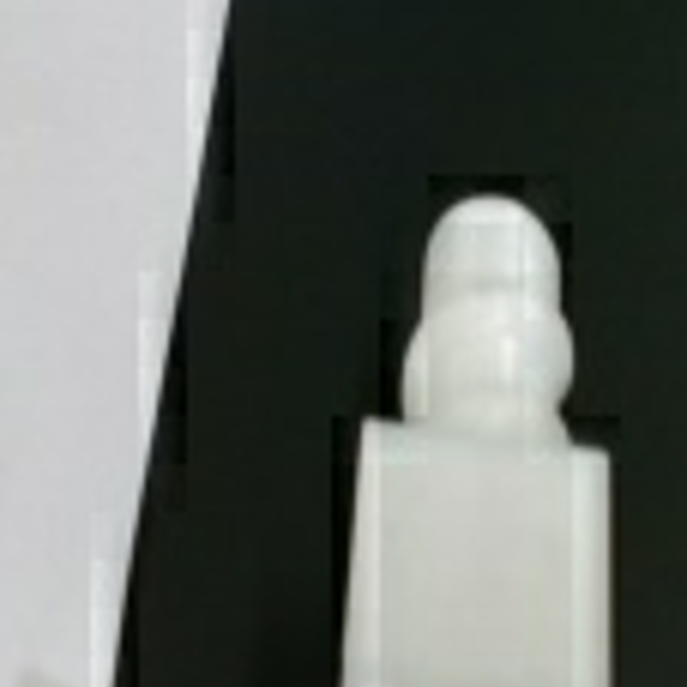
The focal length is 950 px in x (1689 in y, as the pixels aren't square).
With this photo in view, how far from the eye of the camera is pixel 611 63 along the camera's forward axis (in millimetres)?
173

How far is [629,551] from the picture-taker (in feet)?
0.462

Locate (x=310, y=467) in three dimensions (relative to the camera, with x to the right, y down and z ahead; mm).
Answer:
(-5, 11, 150)

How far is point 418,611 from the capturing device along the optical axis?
0.108 m

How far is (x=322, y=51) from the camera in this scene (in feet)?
0.589

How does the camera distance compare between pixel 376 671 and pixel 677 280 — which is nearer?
pixel 376 671

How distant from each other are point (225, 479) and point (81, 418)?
0.95 inches

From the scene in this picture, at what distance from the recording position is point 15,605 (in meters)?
0.146

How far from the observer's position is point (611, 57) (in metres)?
0.174

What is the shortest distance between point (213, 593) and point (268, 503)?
0.011m

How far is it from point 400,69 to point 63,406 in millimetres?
67

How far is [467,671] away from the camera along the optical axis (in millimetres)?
105

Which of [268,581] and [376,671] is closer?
[376,671]

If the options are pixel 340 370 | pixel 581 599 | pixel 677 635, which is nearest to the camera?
pixel 581 599

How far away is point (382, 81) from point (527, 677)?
0.288ft

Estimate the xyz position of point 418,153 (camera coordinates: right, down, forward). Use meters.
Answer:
(0.013, -0.019, 0.170)

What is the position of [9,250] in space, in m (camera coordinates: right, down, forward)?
(-0.056, -0.009, 0.169)

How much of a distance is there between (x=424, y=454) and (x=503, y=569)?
13 mm

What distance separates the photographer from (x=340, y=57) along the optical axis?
0.178m

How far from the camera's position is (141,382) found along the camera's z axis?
158 millimetres

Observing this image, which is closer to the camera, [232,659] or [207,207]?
[232,659]

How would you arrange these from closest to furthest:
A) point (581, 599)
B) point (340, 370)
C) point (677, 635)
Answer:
point (581, 599) → point (677, 635) → point (340, 370)

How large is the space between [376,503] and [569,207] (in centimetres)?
6.6
